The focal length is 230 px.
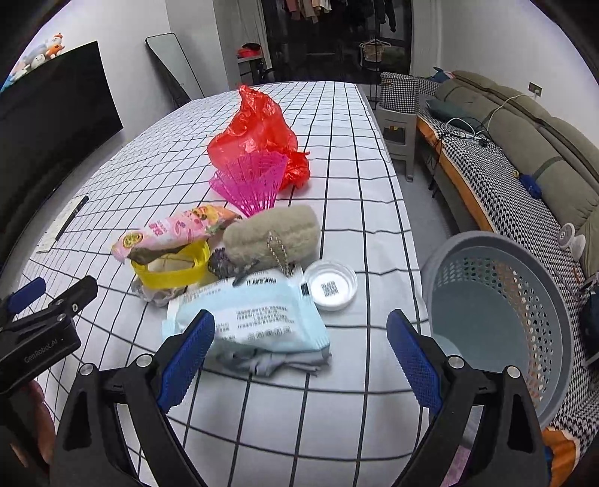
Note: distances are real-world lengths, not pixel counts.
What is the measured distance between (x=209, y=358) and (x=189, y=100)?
8.437ft

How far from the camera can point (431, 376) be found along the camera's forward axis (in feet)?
0.207

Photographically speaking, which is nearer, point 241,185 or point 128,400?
point 128,400

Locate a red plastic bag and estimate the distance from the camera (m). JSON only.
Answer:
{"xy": [259, 135], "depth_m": 0.217}

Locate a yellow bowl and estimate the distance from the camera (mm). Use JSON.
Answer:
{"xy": [173, 275], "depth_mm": 160}

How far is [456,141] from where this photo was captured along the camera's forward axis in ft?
3.126

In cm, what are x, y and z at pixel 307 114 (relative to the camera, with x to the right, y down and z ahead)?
(1.5, -32.5, 45.6)

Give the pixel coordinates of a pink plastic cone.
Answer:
[250, 180]

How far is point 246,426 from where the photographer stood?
116 millimetres

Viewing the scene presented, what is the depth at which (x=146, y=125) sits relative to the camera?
1.401m

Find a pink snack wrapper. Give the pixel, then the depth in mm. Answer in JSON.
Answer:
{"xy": [175, 229], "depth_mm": 175}

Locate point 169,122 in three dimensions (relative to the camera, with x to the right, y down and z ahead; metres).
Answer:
(-0.480, -0.489, 0.640)

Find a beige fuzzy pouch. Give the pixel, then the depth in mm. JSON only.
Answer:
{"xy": [272, 236], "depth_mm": 149}

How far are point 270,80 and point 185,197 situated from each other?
3.470 metres

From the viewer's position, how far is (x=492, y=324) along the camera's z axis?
0.276m

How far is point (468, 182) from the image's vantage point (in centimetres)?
79.6

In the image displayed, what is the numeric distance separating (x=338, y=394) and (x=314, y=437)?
0.109 ft

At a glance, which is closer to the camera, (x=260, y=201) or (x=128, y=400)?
(x=128, y=400)

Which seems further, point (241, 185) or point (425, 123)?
point (425, 123)

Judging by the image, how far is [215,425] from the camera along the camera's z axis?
116mm

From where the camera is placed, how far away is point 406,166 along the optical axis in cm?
143.7

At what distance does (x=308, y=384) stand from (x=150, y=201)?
1.081 ft

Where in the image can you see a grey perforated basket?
(498, 311)
